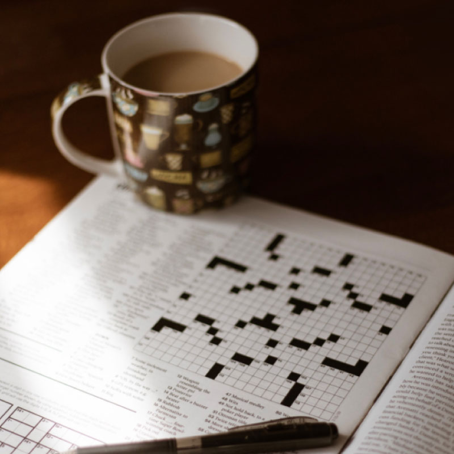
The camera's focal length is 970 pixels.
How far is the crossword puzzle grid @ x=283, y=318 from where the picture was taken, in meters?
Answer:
0.49 m.
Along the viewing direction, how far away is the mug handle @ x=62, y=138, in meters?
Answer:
0.53 m.
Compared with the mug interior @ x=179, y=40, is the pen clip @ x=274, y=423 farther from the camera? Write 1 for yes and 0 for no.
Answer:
0
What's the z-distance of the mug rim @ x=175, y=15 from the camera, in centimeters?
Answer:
53 cm.
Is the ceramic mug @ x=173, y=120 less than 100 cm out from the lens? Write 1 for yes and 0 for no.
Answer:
1
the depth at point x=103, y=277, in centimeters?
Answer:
51 cm.
